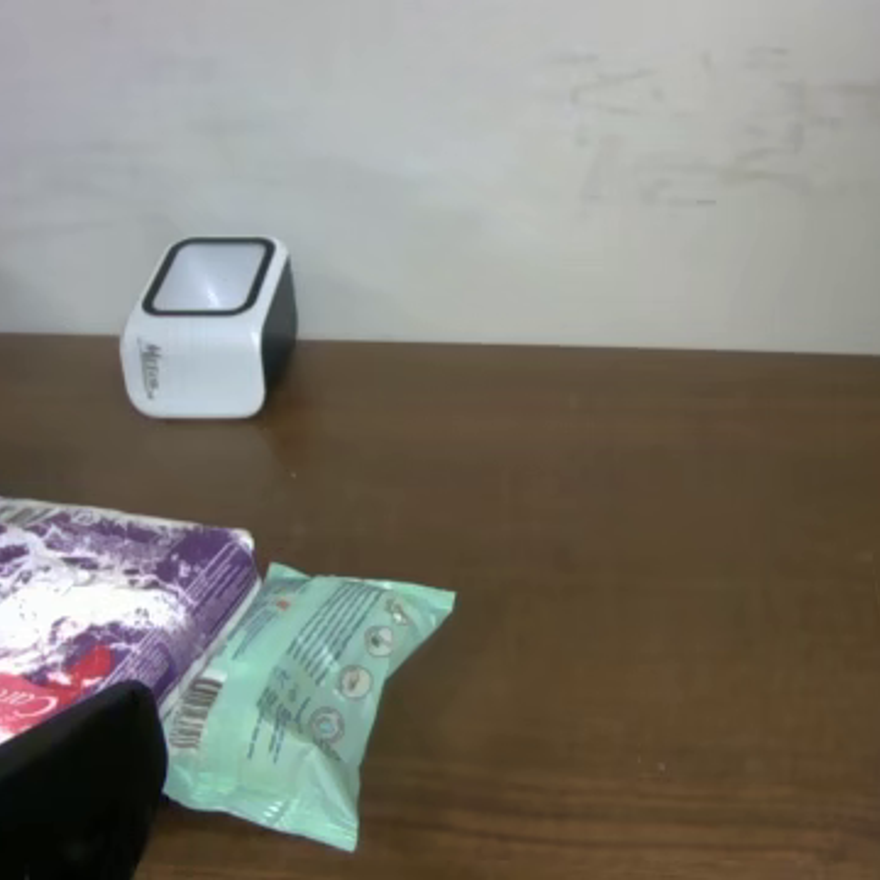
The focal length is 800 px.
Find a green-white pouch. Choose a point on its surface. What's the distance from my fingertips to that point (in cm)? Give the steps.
Where the fingertips would meet: at (551, 728), depth ≈ 9.5 cm
Green-white pouch: at (270, 724), depth ≈ 25.6 cm
Forward = object depth - fingertip depth = 25.6 - 9.5 = 16.1 cm
Right of the fingertips ≈ -9.1 cm
Down from the fingertips ≈ 5.8 cm
Total distance = sqrt(forward^2 + right^2 + down^2) = sqrt(16.1^2 + (-9.1)^2 + 5.8^2) = 19.4 cm
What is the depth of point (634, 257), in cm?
58.8
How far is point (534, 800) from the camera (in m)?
0.281
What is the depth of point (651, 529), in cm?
42.1
